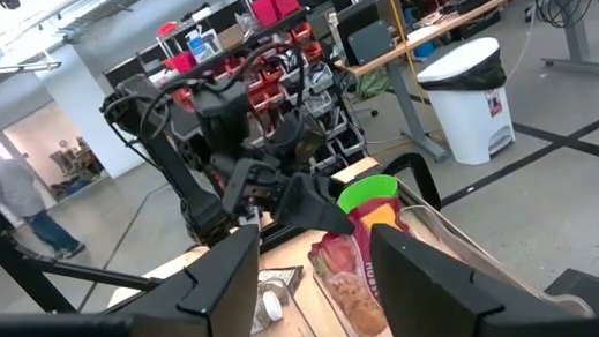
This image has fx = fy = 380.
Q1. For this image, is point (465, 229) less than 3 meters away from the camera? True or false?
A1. True

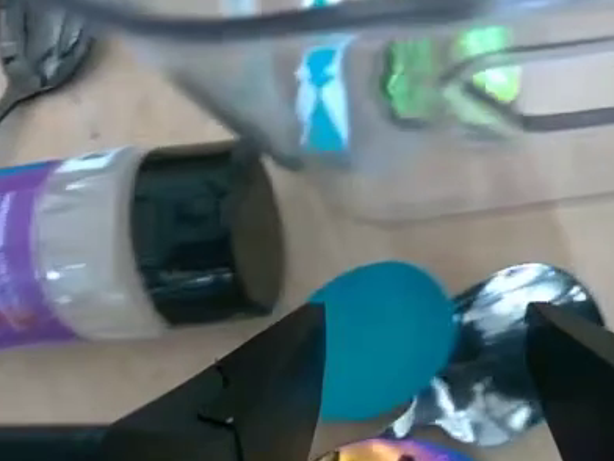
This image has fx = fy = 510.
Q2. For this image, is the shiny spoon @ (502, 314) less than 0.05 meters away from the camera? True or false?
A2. False

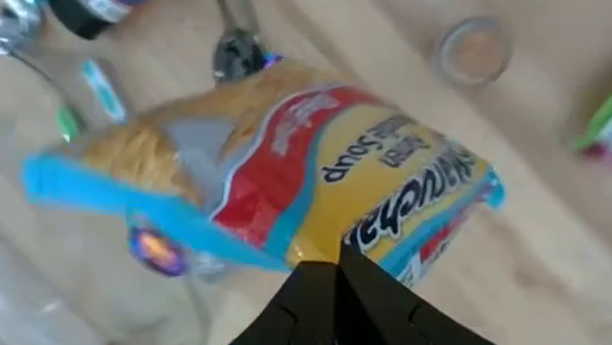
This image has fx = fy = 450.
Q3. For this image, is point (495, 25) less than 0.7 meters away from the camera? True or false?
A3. True

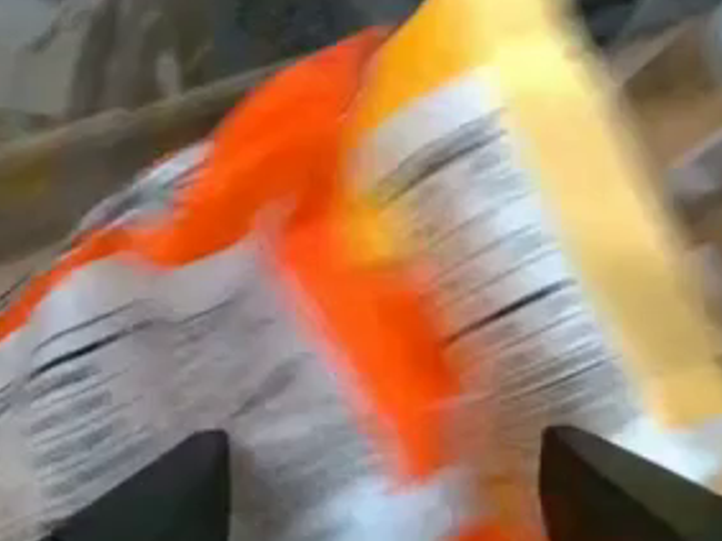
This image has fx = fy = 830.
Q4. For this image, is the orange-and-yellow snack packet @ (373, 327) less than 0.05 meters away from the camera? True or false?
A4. False

